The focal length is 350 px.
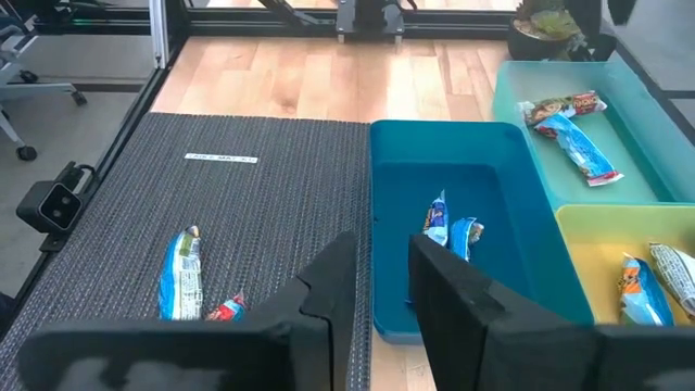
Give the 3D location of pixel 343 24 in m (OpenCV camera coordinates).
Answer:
(-0.006, -0.312, 0.647)

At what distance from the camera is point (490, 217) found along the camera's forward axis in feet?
1.409

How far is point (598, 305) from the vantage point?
0.362m

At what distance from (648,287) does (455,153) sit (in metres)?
0.245

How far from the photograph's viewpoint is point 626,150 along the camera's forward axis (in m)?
0.490

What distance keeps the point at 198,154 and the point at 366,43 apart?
37.1 cm

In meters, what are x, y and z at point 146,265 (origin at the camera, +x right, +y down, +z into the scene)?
(-0.224, 0.081, 0.390)

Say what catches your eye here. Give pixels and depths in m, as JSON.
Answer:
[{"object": "blue bar", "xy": [582, 147], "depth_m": 0.465}, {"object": "multicoloured bar", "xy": [560, 106], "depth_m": 0.503}, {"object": "thin white stick", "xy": [223, 158], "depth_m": 0.488}]

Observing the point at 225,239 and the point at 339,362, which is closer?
the point at 339,362

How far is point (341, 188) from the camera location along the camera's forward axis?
45.6cm

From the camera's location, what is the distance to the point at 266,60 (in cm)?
62.6

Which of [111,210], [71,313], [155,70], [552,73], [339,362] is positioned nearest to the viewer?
[339,362]

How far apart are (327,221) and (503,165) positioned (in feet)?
0.786

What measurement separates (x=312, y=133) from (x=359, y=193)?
0.130 meters

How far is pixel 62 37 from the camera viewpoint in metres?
2.187

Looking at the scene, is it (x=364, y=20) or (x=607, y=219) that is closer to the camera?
(x=607, y=219)

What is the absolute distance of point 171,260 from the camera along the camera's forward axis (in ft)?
1.198

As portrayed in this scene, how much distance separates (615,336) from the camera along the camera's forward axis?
3.4cm
